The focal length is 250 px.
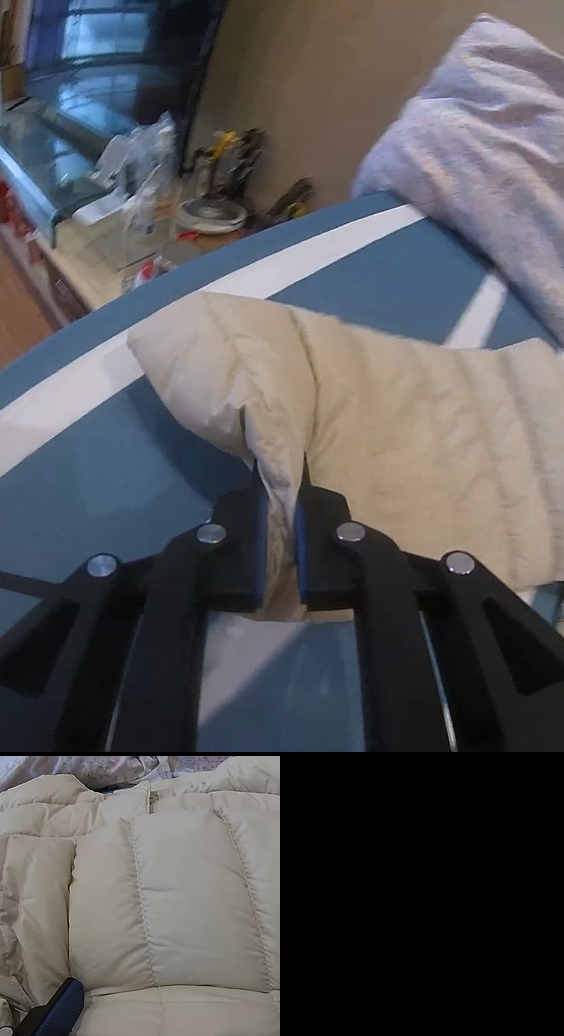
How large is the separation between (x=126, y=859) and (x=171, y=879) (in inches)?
1.04

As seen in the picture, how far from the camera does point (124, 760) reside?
236 mm

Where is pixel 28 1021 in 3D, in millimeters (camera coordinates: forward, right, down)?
(76, -42, 44)

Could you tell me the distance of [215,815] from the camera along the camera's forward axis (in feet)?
0.414

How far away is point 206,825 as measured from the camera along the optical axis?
0.401 ft

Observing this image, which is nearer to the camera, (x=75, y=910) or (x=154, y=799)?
(x=75, y=910)

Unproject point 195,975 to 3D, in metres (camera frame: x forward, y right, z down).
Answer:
(0.098, 0.022, 0.033)

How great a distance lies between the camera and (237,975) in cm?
9.5

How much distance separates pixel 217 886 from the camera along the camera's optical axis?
0.107 metres

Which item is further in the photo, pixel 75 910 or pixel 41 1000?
pixel 75 910

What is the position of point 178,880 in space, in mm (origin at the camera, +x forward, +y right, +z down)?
(111, 17, -7)

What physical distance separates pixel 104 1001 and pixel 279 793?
18.8cm

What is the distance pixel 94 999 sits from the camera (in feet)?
0.349

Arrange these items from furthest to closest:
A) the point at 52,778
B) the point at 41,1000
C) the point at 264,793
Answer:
the point at 52,778, the point at 264,793, the point at 41,1000

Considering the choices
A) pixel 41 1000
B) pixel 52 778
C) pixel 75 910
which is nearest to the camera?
pixel 41 1000

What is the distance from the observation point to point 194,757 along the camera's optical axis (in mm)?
222

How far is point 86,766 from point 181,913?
0.206m

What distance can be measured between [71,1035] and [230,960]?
0.074 m

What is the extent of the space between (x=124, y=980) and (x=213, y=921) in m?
0.047

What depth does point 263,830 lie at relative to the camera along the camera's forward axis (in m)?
0.118

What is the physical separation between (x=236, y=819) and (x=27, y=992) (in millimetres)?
136

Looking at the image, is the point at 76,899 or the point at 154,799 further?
the point at 154,799

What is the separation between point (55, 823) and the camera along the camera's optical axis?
0.176m
